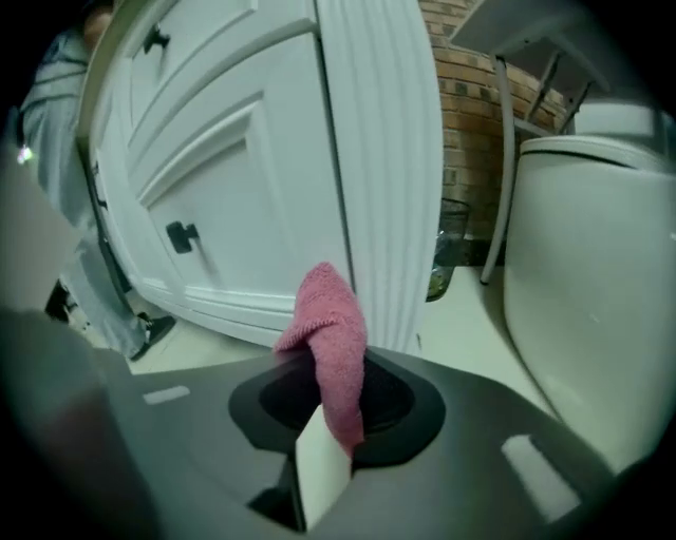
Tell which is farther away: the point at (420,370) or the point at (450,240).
The point at (450,240) sits farther back.
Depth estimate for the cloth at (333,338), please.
About 8 cm from the camera.
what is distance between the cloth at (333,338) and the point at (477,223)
66 cm
